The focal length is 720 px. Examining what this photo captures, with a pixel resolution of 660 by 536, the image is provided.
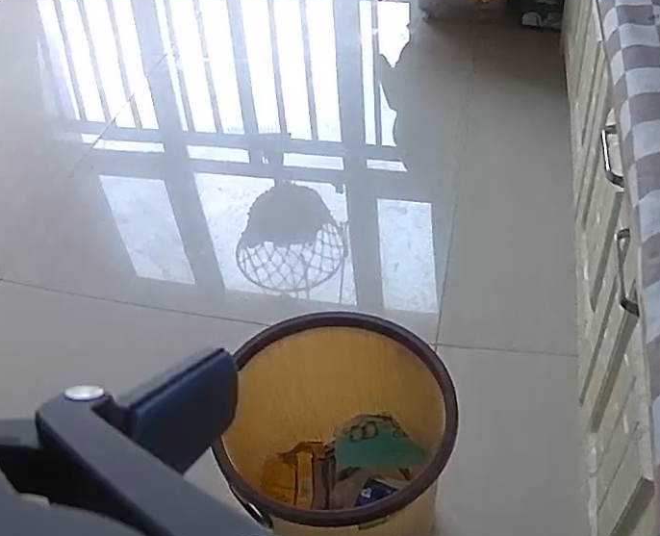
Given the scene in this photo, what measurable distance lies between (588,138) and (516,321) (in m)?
0.31

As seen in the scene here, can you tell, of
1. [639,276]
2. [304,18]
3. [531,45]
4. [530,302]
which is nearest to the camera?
[639,276]

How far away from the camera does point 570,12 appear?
140.7 centimetres

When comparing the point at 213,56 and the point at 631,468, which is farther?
the point at 213,56

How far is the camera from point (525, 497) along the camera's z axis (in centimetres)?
87.0

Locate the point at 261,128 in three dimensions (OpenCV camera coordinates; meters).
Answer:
(-0.151, -0.292, 1.508)

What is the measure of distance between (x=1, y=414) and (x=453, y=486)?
0.69m

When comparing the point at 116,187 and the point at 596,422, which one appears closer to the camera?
the point at 596,422

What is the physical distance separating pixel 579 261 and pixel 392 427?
428 mm

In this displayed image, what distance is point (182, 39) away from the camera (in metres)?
1.83

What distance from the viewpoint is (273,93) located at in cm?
160.5

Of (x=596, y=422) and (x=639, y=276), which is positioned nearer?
(x=639, y=276)

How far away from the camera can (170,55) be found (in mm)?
1769

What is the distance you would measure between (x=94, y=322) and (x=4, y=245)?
12.36 inches

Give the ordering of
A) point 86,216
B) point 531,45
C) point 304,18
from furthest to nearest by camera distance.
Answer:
point 304,18 > point 531,45 > point 86,216

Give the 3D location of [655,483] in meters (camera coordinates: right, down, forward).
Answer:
(0.160, 0.115, 0.328)

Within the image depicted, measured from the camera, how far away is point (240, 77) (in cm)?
165.9

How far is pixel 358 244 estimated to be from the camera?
1.24m

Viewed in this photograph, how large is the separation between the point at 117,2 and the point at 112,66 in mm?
437

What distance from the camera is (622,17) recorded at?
24.28 inches

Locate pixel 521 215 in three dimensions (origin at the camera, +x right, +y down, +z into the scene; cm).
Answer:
(34.3, -9.3, 124.8)

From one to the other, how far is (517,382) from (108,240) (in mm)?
770

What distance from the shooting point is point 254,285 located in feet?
3.90
